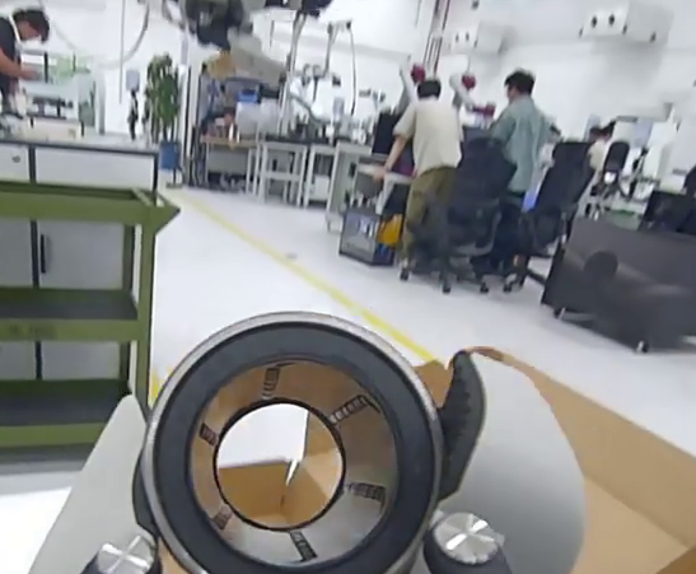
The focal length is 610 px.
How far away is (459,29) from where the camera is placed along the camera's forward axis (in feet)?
22.68

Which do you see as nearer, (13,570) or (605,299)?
(13,570)

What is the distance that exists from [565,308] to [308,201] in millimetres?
2846

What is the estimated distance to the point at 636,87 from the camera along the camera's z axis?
6.36 metres

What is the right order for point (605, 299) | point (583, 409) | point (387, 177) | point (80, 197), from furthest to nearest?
point (387, 177) → point (605, 299) → point (80, 197) → point (583, 409)

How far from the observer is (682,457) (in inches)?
19.97

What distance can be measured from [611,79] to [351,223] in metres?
3.50

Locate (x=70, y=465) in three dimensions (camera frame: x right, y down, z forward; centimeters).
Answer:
(-79.8, 50.0, 160.6)

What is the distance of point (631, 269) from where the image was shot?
11.189ft

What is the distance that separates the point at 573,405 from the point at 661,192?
3.36 m

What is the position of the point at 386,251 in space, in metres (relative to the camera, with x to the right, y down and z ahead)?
(0.237, -0.230, 4.414)

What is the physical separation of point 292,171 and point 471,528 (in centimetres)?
580.8

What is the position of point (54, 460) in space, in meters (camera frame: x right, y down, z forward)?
(-0.853, 0.489, 1.615)

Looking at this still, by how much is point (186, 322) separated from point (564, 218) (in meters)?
2.65

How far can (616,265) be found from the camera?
3436 mm

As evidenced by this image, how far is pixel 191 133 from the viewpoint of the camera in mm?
5554

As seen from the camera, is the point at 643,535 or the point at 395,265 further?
the point at 395,265

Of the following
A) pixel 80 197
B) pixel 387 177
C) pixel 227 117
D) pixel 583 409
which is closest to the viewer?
pixel 583 409

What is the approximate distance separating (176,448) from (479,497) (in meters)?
0.05

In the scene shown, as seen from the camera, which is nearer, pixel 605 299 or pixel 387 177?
pixel 605 299

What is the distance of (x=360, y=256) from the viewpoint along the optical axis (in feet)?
14.60

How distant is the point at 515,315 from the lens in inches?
152.90

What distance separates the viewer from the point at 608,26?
6525 mm
